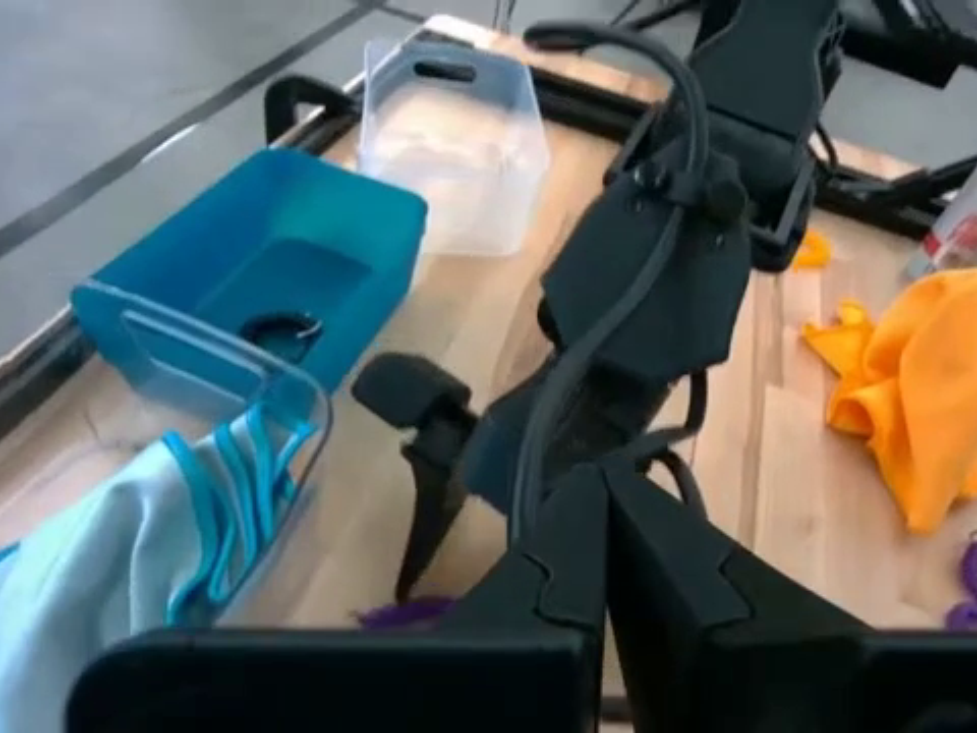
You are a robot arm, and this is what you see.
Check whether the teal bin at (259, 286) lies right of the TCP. no
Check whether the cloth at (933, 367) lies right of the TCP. yes
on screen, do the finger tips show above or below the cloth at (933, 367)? below
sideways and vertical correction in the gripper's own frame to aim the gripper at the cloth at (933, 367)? right: 236 mm / down: 83 mm
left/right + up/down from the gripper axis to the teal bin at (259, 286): left: 204 mm / down: 41 mm
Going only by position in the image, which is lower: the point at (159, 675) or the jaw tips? the point at (159, 675)
